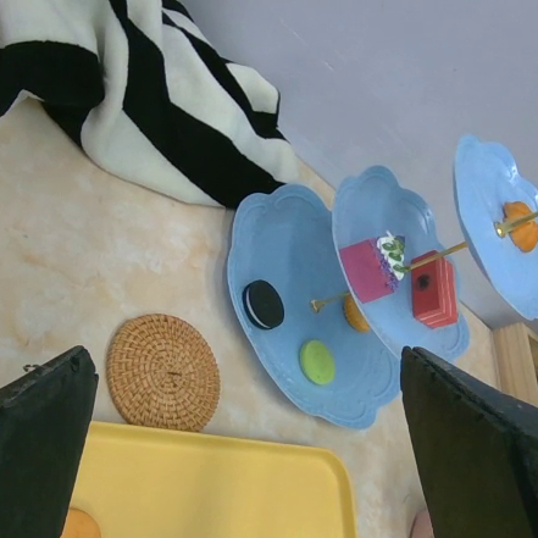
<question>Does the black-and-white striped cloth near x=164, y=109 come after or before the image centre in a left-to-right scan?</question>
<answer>before</answer>
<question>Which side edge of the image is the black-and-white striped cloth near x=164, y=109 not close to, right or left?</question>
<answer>right</answer>
